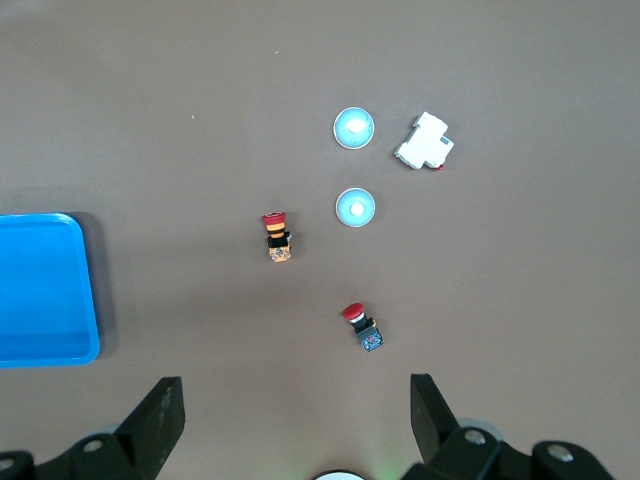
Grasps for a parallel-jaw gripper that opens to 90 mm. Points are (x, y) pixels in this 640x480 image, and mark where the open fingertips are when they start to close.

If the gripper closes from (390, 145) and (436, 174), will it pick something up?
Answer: Yes

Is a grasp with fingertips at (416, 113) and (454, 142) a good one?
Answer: Yes

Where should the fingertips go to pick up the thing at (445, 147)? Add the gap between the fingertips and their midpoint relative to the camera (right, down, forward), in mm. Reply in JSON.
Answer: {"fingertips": [[414, 113], [422, 170]], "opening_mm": 90, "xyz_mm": [152, -158, 613]}

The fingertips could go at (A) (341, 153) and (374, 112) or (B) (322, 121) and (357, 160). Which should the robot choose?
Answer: A

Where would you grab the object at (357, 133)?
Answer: [[332, 113], [373, 144]]

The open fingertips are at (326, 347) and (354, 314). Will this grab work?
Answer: No

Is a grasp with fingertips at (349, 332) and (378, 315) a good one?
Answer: Yes

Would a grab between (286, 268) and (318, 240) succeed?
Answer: No

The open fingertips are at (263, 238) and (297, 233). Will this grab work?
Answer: Yes

